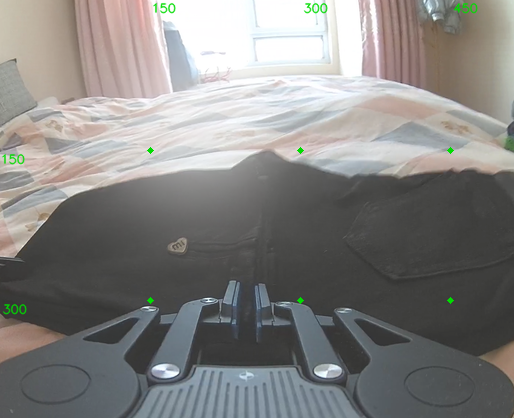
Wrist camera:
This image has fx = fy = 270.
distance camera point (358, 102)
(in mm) 557 mm
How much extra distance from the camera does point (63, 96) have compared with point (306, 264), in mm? 1377 mm
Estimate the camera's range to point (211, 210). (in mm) 221 mm
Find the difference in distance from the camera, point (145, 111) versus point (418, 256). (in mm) 793 mm
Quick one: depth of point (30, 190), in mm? 421 mm
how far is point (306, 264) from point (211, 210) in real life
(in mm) 92 mm
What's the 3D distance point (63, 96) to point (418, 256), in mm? 2262 mm
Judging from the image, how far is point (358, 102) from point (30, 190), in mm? 734 mm
